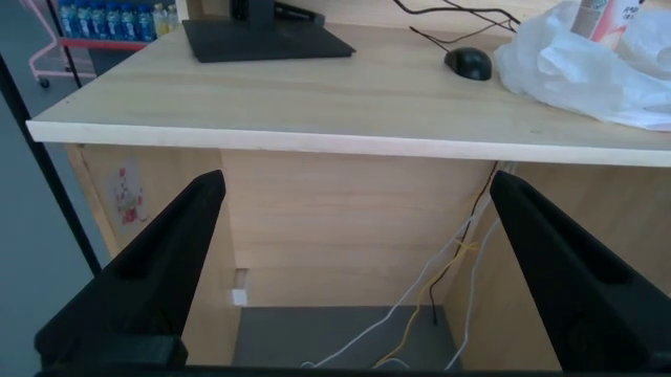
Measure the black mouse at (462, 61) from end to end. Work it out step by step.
Actual size ≈ 7.0 cm
Edge pixels: (444, 58), (491, 67)
Size in pixels = √((491 - 444)² + (67 - 58)²) = 48 px
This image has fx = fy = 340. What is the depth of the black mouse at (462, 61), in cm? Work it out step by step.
Depth = focal length × actual size / size in pixels = 340 × 7.0 / 48 = 49.6 cm
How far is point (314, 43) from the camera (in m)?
0.510
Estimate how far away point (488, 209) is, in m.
0.975
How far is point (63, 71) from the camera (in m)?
2.202
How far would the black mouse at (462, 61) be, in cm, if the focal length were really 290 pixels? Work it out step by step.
Depth = focal length × actual size / size in pixels = 290 × 7.0 / 48 = 42.3 cm
